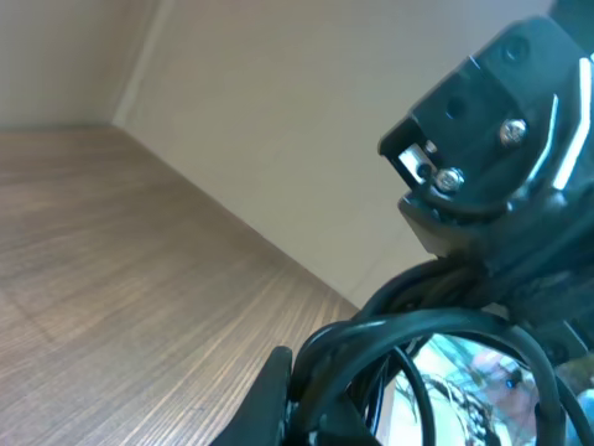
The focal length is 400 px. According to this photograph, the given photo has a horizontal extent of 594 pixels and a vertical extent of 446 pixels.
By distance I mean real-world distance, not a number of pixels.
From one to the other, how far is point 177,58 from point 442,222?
2.847ft

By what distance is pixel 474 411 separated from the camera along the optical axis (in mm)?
2388

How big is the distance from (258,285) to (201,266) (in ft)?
0.356

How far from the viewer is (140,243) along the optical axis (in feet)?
2.117

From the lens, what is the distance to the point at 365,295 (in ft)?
2.774

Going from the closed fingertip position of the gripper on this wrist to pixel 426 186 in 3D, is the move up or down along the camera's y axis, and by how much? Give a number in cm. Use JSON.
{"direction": "up", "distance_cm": 4.5}

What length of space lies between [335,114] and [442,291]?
0.721 metres

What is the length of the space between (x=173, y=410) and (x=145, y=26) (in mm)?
748

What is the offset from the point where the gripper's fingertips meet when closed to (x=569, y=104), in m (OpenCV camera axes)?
(0.069, -0.064, 0.005)

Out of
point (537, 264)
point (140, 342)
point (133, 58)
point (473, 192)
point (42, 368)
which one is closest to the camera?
point (537, 264)

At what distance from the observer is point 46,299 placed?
474 mm

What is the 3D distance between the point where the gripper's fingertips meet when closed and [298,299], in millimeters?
678

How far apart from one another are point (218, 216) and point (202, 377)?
1.337 feet

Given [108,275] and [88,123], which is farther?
[88,123]

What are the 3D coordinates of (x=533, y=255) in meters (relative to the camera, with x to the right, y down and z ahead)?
(0.050, 0.007, 0.083)

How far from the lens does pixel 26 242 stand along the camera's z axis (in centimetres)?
52.6

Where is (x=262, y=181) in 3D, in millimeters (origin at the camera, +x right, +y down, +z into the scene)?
(-72, -89, 863)

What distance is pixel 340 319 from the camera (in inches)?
30.90

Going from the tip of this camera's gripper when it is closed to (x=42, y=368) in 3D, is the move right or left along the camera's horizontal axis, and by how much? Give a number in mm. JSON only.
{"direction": "left", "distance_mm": 259}

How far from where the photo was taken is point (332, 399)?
6.7 centimetres

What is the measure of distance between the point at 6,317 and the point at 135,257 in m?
0.201

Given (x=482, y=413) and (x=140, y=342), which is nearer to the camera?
(x=140, y=342)

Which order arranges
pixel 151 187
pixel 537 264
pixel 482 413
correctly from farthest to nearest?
1. pixel 482 413
2. pixel 151 187
3. pixel 537 264

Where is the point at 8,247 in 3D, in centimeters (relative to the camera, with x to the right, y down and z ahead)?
(-36.4, 3.0, 50.5)

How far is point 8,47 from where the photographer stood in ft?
2.034

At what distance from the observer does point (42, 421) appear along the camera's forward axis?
14.55 inches

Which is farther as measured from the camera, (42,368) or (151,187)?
(151,187)
